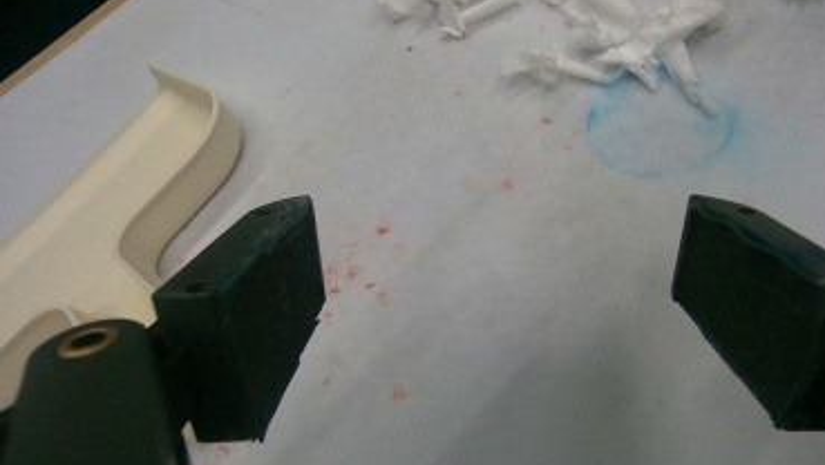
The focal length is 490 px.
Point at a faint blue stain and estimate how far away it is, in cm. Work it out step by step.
Position in the image: (656, 139)
Edges: (586, 126), (745, 126)
Span in the image = 745 - 586 = 159 px
Actual span ≈ 4.8 cm
Distance = focal length × actual span / span in the image = 490 × 4.8 / 159 = 14.8 cm
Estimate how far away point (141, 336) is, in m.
0.067
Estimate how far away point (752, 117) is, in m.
0.148
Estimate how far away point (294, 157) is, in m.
0.203
